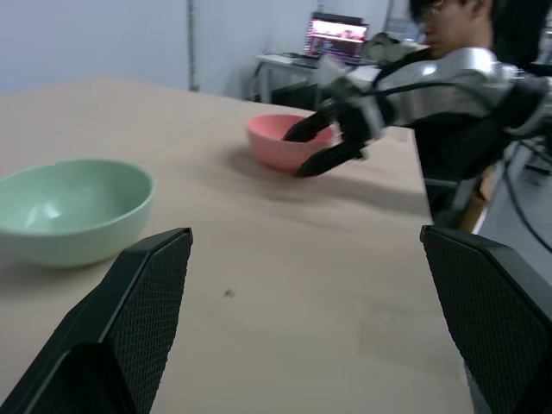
**Find the depth of the point at (495, 331). Give it in centimetres.**
About 6.9 cm

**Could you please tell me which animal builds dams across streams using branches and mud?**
The beaver

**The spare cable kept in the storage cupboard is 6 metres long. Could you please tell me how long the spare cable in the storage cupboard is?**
The spare cable is 6 metres long.

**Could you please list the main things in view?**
Two bowls, robot arm, table, laptop, person, gripper jaws

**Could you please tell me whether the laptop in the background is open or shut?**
The laptop is open.

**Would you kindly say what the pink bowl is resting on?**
The pink bowl is on the table.

